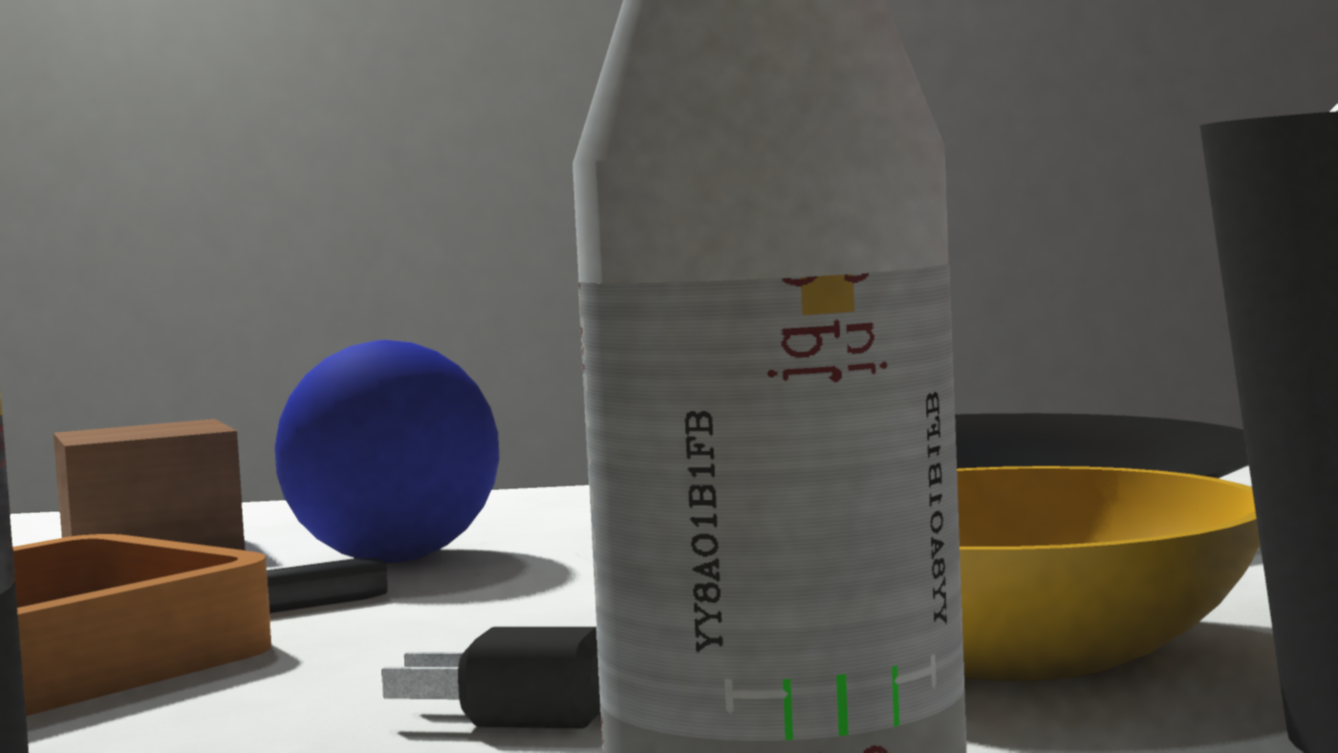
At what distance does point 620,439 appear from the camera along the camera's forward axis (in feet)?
0.78

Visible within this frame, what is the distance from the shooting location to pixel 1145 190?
3584 mm

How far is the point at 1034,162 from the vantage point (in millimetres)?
3533

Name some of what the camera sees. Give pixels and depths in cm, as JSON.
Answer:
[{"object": "charger", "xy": [509, 677], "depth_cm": 36.9}, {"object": "plug", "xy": [326, 583], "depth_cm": 50.3}]

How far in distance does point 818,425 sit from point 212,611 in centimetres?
25.2

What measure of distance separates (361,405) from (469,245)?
2.82 m

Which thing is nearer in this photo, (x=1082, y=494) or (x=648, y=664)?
(x=648, y=664)

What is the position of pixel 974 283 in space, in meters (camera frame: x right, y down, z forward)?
(0.573, -0.175, 3.527)

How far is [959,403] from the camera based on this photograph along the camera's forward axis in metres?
3.54

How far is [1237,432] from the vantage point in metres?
0.61

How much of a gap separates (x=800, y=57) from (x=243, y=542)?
408mm

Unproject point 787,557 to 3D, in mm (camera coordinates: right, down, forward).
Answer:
(14, 22, 228)

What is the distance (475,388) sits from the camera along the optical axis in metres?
0.56

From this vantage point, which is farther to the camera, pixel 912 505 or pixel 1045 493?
pixel 1045 493

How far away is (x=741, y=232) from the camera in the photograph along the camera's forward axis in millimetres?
225

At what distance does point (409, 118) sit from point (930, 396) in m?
3.12

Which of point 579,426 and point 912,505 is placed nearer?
point 912,505

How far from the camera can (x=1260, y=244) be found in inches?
12.48
